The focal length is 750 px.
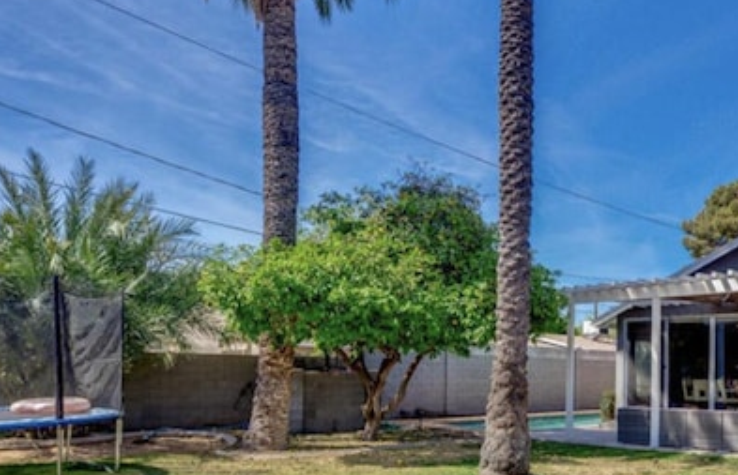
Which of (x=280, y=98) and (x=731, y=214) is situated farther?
(x=731, y=214)

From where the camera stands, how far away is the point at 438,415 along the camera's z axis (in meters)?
22.2

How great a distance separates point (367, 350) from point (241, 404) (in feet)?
12.0

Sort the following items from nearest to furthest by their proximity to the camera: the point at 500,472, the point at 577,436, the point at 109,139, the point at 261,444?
the point at 500,472, the point at 261,444, the point at 577,436, the point at 109,139

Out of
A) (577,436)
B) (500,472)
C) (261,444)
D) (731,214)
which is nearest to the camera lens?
(500,472)

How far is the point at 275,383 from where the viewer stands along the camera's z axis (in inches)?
526

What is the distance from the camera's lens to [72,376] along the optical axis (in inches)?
403

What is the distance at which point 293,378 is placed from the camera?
1688 centimetres

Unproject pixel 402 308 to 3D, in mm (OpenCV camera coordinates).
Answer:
(546, 1145, 11894)

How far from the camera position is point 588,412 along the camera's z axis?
26181 mm

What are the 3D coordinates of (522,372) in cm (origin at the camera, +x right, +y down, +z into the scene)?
(192, 168, 919)

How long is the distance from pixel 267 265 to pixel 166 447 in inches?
167

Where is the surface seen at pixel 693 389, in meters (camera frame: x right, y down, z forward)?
(7.47, 3.50, 16.85)

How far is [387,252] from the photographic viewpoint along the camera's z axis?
526 inches

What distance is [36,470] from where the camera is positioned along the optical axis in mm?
10801

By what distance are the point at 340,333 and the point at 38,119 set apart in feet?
38.1

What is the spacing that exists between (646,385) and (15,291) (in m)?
14.2

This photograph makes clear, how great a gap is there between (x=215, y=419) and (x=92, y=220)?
17.6 ft

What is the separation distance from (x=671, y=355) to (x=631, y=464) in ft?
21.6

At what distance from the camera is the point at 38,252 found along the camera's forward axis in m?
13.3

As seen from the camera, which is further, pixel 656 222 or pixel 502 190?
pixel 656 222

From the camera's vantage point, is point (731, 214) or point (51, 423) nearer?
point (51, 423)

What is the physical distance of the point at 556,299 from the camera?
13815 mm
